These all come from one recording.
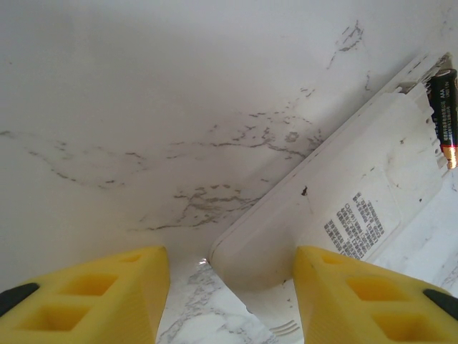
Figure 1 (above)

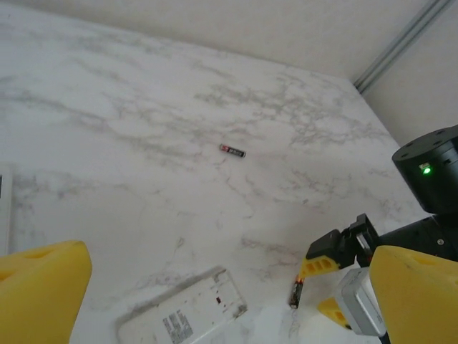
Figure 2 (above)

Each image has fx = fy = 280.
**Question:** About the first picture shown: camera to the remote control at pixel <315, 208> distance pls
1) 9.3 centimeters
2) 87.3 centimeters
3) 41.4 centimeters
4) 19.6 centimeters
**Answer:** 1

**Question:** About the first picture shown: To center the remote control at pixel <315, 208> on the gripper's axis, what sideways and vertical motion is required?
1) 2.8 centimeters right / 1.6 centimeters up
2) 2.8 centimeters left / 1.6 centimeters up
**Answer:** 1

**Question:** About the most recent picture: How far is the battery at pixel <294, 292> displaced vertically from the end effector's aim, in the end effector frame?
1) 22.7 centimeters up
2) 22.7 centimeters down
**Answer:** 2

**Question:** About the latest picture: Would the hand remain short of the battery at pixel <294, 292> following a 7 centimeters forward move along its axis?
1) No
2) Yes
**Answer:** 2

